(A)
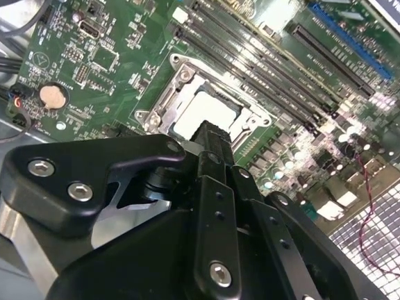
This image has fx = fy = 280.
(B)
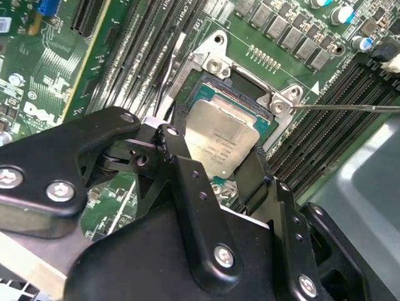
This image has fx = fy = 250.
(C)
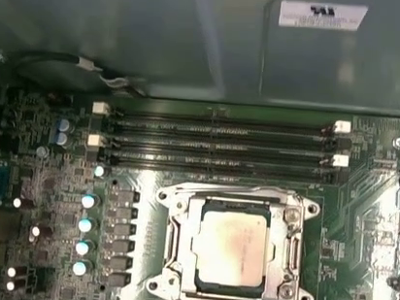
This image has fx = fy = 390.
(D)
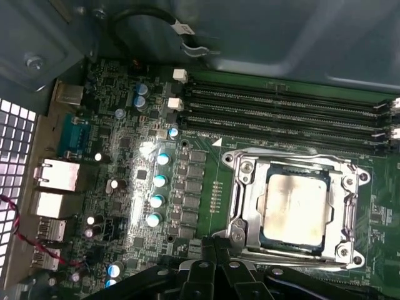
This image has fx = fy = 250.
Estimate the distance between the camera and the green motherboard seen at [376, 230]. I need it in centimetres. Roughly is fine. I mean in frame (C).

The green motherboard seen at [376, 230] sits about 23 centimetres away.

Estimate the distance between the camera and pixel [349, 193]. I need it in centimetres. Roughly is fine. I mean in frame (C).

I'd say 24 centimetres.

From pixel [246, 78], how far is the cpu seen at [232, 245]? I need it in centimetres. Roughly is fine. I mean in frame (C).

Around 10 centimetres.

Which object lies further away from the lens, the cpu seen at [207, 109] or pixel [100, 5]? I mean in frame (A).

The cpu seen at [207, 109], it's more distant.

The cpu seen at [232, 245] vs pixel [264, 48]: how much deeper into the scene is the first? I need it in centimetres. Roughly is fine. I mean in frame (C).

About 6 centimetres further away.

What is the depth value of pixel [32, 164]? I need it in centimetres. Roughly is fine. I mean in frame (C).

I'd say 26 centimetres.

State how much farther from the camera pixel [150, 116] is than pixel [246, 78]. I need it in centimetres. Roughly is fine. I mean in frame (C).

Just about 5 centimetres.

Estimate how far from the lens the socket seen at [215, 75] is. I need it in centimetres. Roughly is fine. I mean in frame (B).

I'd estimate 15 centimetres.

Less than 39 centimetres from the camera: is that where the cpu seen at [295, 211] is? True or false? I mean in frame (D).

True.

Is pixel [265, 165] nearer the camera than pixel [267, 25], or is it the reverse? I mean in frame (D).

Pixel [267, 25] is closer to the camera.

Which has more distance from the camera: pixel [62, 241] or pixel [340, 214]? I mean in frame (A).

Pixel [340, 214], it's more distant.

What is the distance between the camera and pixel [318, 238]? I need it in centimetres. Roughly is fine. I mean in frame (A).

About 11 centimetres from the camera.

